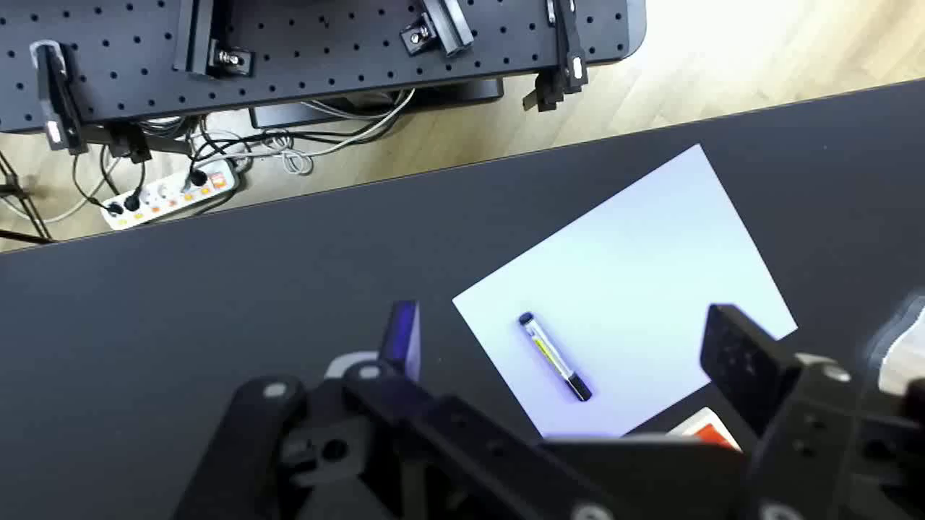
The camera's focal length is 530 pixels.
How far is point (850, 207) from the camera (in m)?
0.617
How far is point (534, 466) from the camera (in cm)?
7.9
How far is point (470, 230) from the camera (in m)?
0.591
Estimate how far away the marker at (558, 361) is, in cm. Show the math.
Physical span: about 13.0 cm
Endpoints: (522, 314), (587, 399)
Span in pixels = sqrt((587 - 522)^2 + (399 - 314)^2) = 107 px
Depth = focal length * physical span / span in pixels = 530 * 13.0 / 107 = 64.4 cm
